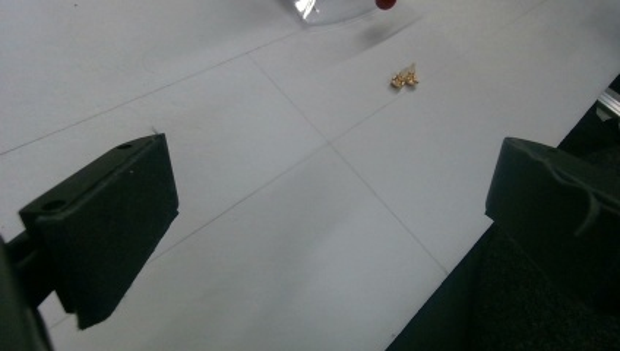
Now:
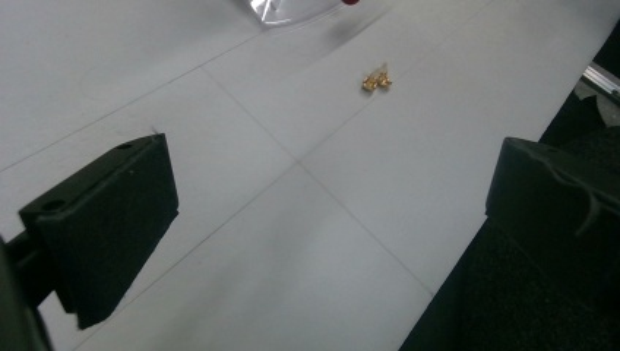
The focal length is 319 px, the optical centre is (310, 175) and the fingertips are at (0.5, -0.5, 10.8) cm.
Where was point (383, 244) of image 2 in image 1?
[407, 228]
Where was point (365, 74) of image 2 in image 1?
[394, 72]
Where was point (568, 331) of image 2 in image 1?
[578, 323]
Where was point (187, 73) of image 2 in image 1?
[235, 58]
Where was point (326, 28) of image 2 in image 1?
[360, 30]
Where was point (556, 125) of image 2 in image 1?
[576, 139]
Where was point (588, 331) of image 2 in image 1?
[599, 324]
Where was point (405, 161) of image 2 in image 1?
[427, 153]
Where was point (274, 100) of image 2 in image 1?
[310, 87]
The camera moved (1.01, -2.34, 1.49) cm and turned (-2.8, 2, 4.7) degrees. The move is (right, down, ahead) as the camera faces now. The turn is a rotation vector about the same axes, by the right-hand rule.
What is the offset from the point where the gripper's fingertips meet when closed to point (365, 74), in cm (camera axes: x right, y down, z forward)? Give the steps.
In image 1: (394, 72)
Lens distortion: small
Corrected for the turn = (394, 72) rotated by (2.8, -2, -4.7) degrees = (374, 49)
Shift in y = 49 − 74 = -25 px
Pixels from centre = 49 − 175 = -126 px
Depth = (focal length × move down − pixels from centre × move ahead) ÷ shift = (319 × (-2.34) − (-126) × 1.49) ÷ (-25) = (-746.46 − (-187.74)) ÷ (-25) = -558.72 ÷ (-25) = 22.3 cm
Right of the camera = (x − centre x) × depth ÷ focal length = (365 − 310) × 22.3 ÷ 319 = 3.8 cm
Down from the camera = (y − centre y) × depth ÷ focal length = (74 − 175) × 22.3 ÷ 319 = -7.1 cm
From the fingertips = (right, down, depth) − fingertips = (3.8, -7.1, 22.3) − (0.5, -0.5, 10.8) = (3.3, -6.6, 11.5) cm
Would the fingertips close on that exact spot? no
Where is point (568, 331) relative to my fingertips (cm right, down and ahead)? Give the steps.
In image 1: (578, 323)
Lens distortion: small
Corrected for the turn = (578, 323) rotated by (2.8, -2, -4.7) degrees = (565, 280)
Shift in y = 280 − 331 = -51 px
Pixels from centre = 280 − 175 = 105 px
Depth = (focal length × move down − pixels from centre × move ahead) ÷ shift = (319 × (-2.34) − 105 × 1.49) ÷ (-51) = (-746.46 − 156.45) ÷ (-51) = -902.91 ÷ (-51) = 17.7 cm
Right of the camera ≈ 14.5 cm
Down from the camera ≈ 8.7 cm
From the fingertips = (right, down, depth) − fingertips = (14.5, 8.7, 17.7) − (0.5, -0.5, 10.8) = (14.0, 9.2, 6.9) cm
Would the fingertips close on that exact spot? no
